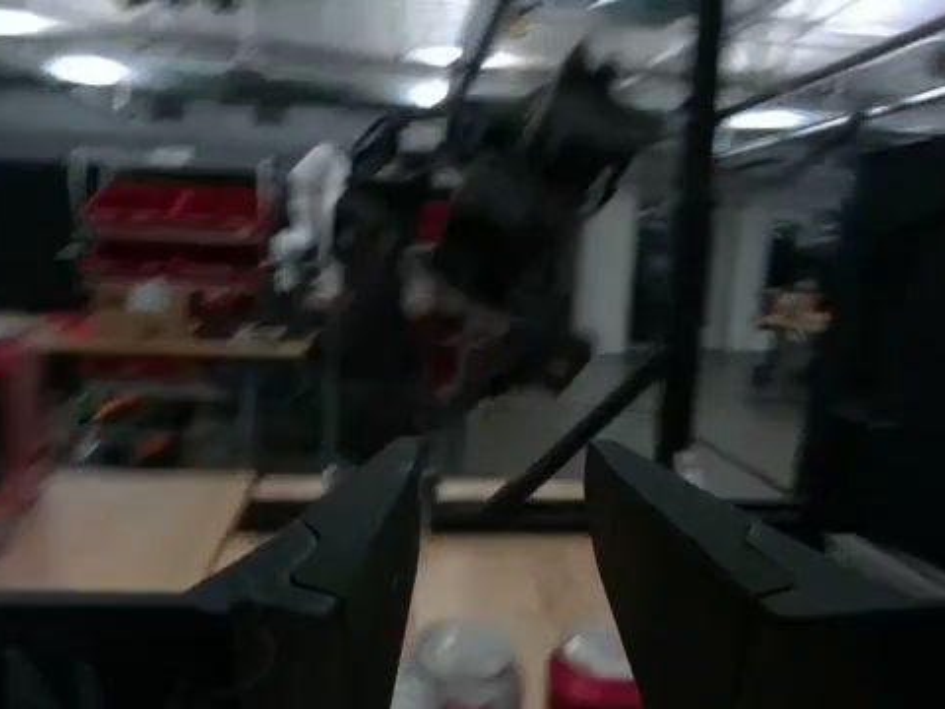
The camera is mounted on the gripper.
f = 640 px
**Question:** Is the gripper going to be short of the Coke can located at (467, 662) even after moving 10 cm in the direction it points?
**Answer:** Yes

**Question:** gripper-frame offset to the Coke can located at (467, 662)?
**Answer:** Left: 0.2 cm, down: 21.0 cm, forward: 16.5 cm

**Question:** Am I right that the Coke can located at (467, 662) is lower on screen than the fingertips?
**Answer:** Yes

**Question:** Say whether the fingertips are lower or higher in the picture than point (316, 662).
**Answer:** Higher

